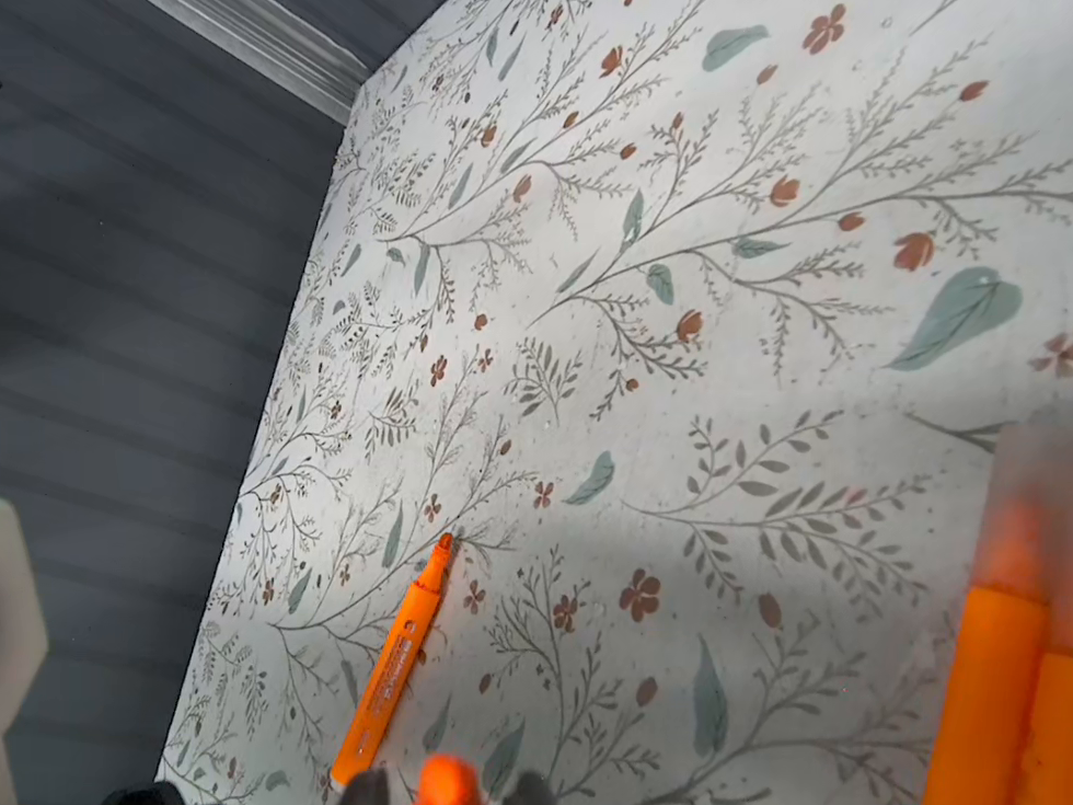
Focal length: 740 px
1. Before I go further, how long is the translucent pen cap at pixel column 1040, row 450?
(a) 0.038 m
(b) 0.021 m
a
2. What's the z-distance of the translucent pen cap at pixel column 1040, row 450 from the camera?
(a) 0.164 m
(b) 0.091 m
a
